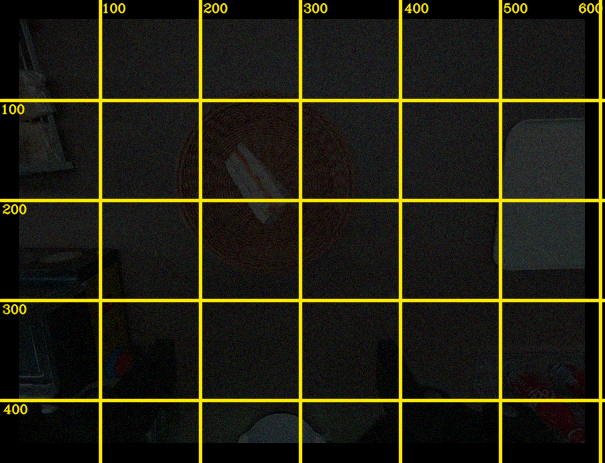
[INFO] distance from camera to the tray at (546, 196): 601 mm.
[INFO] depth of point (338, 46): 548 mm.
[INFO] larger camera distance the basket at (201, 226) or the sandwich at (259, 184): The basket.
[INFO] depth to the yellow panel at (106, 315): 599 mm.
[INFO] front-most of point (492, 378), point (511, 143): Point (511, 143).
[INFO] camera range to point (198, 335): 682 mm.
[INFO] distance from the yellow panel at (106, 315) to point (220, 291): 197 mm.
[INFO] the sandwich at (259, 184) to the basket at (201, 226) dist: 146 mm.
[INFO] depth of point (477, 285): 648 mm.
